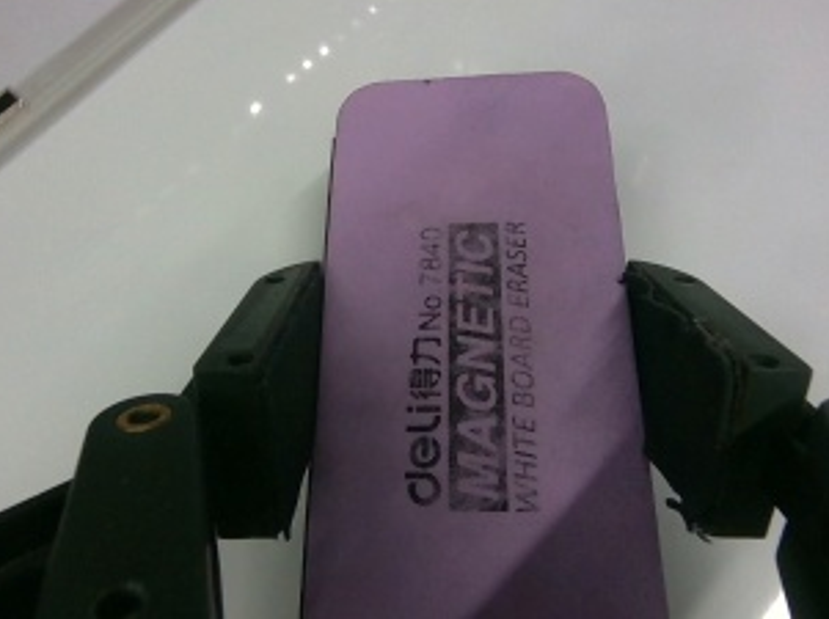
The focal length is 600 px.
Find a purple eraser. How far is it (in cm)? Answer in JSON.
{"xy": [483, 515], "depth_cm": 7.8}
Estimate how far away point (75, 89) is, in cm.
16.5
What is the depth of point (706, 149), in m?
0.14
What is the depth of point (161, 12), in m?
0.17
